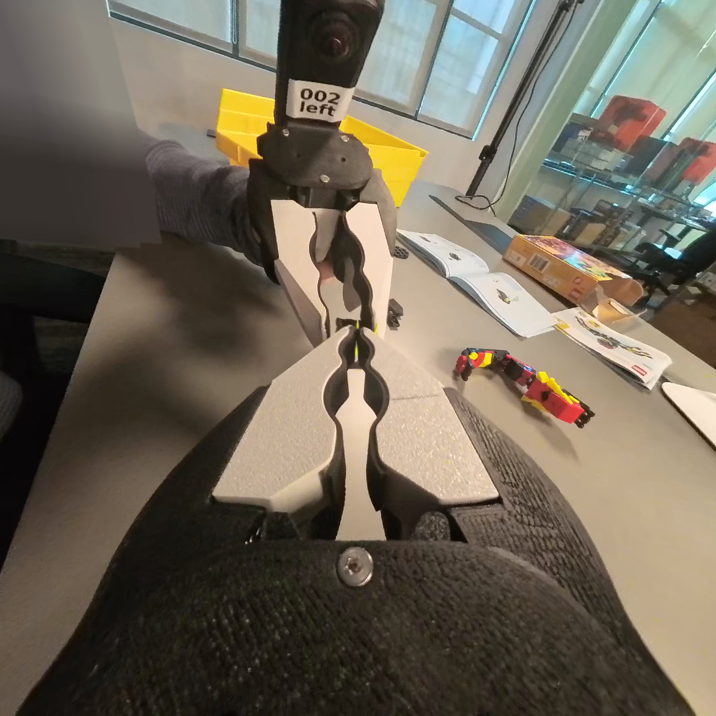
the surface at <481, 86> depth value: 279.5cm
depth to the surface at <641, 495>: 23.1cm
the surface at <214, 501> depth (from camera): 6.5cm
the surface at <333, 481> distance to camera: 7.2cm
